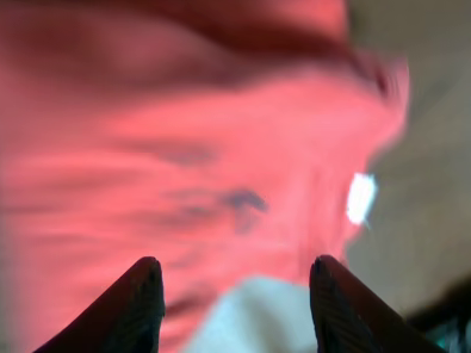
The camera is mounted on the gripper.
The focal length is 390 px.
Only counting the approach direction, the white label is forward of the fingertip plane by seventeen centimetres.
The off-center distance of the white label from the gripper centerline is nine centimetres right.
In this image, the red shirt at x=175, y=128 sits on the gripper's left.
